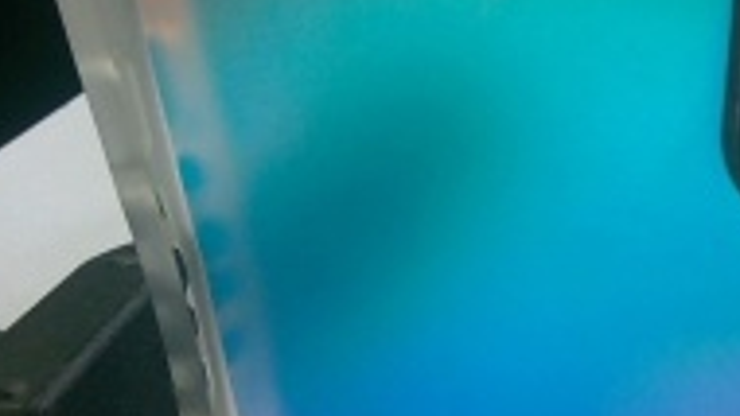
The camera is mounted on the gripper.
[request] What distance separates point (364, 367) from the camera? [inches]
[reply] around 3.0 inches
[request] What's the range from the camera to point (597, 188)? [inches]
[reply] around 2.6 inches
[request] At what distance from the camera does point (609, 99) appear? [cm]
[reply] around 6.3 centimetres
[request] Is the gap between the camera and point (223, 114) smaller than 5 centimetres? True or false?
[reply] false
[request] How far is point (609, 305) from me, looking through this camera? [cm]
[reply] around 6.9 centimetres
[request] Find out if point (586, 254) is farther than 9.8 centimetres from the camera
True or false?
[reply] false
